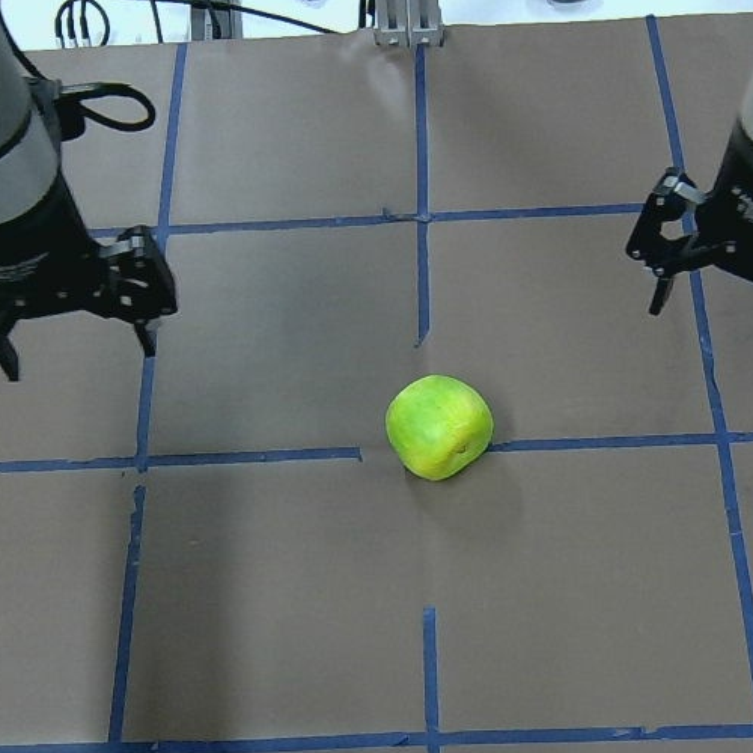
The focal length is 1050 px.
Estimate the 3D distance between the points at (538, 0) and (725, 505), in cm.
66.4
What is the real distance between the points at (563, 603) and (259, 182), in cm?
49.8
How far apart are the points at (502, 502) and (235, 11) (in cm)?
69.4
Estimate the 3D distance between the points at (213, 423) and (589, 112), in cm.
47.9
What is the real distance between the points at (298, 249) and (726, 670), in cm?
52.8
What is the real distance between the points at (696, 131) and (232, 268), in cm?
45.9
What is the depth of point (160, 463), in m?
0.898
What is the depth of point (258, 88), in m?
1.055
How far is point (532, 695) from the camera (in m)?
0.795
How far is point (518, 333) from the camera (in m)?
0.925
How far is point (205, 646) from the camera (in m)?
0.827
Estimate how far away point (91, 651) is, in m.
0.830
